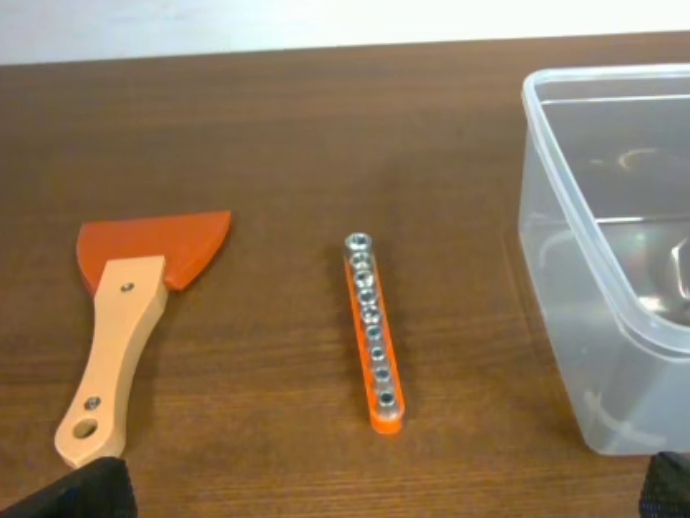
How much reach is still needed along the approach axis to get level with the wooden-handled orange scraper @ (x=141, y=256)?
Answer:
Roughly 22.8 cm.
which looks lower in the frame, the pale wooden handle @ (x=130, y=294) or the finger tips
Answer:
The finger tips.
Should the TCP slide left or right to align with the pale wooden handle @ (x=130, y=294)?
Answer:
Left.
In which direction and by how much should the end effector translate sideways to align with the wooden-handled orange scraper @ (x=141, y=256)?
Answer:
Left 15.0 cm.
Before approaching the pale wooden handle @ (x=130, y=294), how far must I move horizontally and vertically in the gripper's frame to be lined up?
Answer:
Left 14.3 cm, down 5.7 cm.
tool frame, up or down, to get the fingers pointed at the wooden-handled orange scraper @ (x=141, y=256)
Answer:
Down.
